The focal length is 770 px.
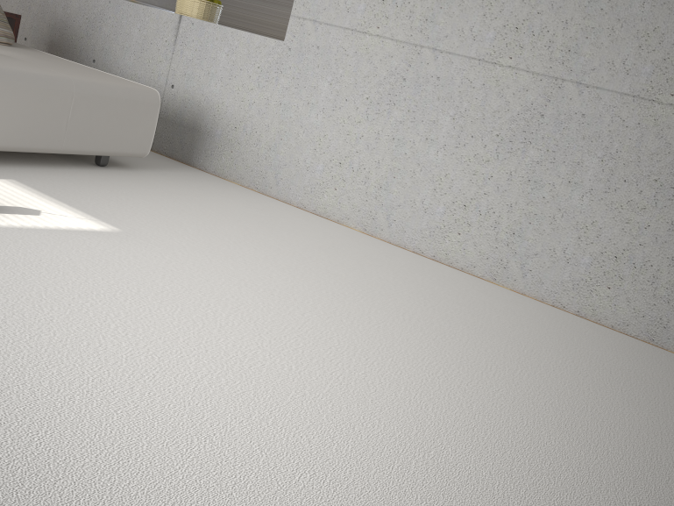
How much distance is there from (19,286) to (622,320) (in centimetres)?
295

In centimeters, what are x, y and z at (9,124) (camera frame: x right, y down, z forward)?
(-168, -66, 395)

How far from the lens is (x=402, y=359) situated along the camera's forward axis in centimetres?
283

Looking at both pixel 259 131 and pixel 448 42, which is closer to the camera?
pixel 448 42

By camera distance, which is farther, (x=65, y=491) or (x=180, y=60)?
(x=180, y=60)

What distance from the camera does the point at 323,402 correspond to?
2.31m

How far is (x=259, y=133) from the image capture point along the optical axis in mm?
5174

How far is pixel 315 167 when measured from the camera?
16.3 ft

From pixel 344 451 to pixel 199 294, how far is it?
1085mm

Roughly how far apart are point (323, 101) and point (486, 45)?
44.1 inches

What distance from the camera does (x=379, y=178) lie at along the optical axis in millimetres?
4733

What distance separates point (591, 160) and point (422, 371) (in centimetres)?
190

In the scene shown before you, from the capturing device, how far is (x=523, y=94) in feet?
13.9

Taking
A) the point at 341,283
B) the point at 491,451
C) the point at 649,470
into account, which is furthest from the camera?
the point at 341,283

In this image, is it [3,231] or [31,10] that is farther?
[31,10]

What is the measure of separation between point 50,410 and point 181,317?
816 millimetres

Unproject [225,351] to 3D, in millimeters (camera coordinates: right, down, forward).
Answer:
(-352, 308, 2485)

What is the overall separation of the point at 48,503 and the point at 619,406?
2143 millimetres

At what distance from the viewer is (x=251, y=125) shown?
521 centimetres

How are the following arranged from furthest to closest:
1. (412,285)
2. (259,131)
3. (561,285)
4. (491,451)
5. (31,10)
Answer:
(31,10), (259,131), (561,285), (412,285), (491,451)

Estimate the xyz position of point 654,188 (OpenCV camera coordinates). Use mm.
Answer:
(1616, -331, 3926)

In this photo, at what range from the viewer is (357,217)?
4.83m

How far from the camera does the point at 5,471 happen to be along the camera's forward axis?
1611 mm
